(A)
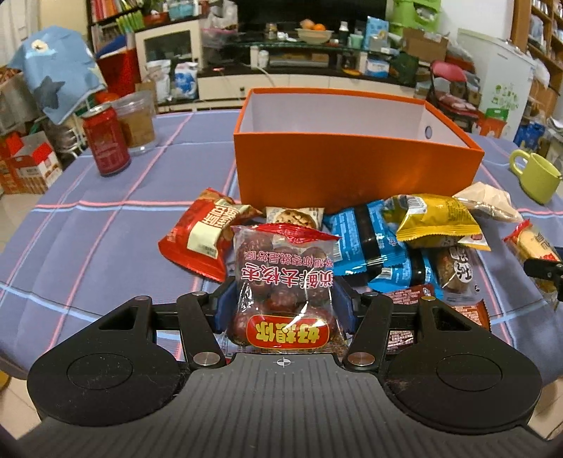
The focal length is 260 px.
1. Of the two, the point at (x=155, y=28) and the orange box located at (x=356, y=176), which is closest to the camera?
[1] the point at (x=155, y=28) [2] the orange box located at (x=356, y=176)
[2]
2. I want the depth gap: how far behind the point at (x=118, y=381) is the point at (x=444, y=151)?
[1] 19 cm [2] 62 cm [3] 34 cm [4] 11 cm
[1]
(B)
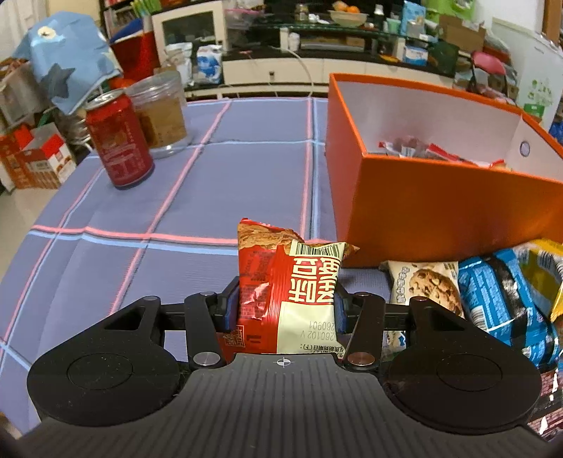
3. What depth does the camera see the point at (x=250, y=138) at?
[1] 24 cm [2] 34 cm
[2]
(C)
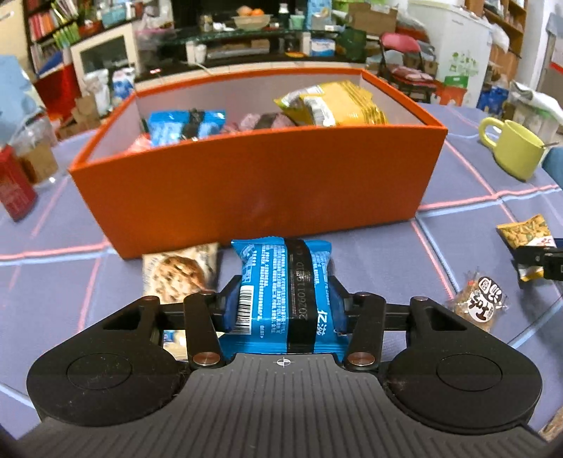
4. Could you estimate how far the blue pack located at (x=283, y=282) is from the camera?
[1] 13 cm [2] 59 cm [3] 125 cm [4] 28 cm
[1]
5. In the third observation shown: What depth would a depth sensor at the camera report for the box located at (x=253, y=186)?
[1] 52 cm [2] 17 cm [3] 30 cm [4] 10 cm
[2]
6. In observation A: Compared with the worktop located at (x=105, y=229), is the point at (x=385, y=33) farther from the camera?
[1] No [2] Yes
[2]
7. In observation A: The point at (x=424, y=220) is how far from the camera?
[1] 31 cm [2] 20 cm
[2]
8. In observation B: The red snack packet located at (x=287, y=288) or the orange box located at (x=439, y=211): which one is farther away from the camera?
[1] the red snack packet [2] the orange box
[2]
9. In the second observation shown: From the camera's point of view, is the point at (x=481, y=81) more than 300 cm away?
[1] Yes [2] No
[2]
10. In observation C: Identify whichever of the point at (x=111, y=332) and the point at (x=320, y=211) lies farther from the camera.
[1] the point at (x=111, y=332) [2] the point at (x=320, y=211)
[2]
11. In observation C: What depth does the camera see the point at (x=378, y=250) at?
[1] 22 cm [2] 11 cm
[1]
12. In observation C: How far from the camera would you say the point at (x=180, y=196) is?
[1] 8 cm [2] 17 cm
[2]
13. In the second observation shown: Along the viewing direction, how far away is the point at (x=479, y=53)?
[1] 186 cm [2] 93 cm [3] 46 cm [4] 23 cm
[2]
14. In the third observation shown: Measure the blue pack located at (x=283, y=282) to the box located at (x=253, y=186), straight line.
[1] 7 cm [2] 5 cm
[1]
